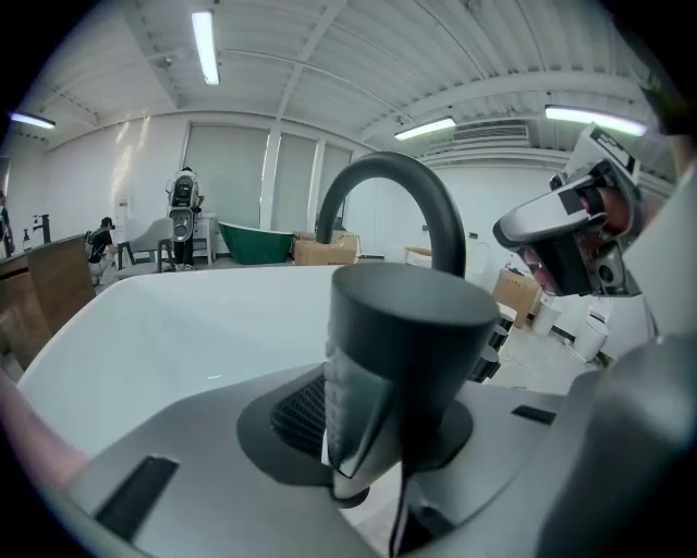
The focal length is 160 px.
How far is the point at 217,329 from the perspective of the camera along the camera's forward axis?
0.505 metres

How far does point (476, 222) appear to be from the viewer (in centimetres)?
264.5

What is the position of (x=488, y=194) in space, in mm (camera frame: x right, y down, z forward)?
(2564, -1629, 2344)

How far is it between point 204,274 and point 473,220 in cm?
383.2

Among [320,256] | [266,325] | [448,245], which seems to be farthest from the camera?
[320,256]

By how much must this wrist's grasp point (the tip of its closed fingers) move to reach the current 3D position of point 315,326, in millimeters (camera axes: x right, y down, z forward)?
(-170, 149, 607)

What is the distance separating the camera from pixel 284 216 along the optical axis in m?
3.057

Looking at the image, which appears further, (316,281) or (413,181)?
(316,281)

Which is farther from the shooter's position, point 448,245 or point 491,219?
point 491,219

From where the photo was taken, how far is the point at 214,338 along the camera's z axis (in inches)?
19.66

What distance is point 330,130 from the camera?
8.441 feet

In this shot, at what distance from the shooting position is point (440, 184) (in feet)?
0.335

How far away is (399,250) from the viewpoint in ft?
12.404

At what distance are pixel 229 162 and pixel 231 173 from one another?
0.700ft

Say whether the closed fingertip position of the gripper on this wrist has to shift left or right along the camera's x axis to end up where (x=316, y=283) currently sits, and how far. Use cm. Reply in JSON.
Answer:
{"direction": "left", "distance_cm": 16.0}

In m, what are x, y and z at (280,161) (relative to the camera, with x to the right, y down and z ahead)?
(-1.367, -2.309, 2.627)

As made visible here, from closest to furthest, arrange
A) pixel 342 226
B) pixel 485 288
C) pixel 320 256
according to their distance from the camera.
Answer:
pixel 320 256, pixel 485 288, pixel 342 226

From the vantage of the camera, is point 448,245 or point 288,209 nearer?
point 448,245

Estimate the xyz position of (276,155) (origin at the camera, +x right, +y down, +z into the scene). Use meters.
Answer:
(-1.421, -2.386, 2.508)

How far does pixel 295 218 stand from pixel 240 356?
3156mm

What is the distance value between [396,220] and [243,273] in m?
4.387

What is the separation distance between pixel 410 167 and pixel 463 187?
3893 mm

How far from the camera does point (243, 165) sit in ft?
7.610

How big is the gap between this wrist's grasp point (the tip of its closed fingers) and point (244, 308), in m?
0.609

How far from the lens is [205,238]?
6.569ft

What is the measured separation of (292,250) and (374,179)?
2.633 m

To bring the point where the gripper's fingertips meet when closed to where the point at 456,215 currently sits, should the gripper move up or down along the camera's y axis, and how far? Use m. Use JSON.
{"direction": "up", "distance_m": 0.101}
